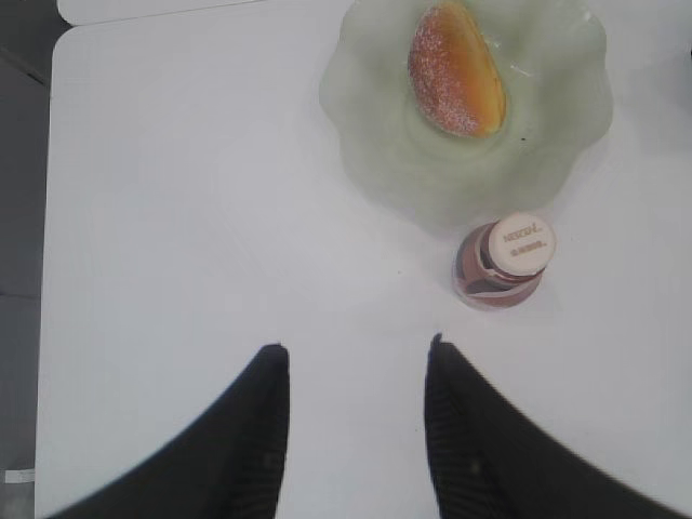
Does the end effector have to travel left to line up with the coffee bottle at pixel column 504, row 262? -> No
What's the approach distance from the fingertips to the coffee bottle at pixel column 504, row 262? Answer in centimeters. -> 15.1 cm
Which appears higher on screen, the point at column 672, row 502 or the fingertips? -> The fingertips
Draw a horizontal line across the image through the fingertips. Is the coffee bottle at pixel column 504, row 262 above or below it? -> Above
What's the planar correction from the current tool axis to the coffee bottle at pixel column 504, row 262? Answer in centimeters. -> Right 7.8 cm; down 3.5 cm
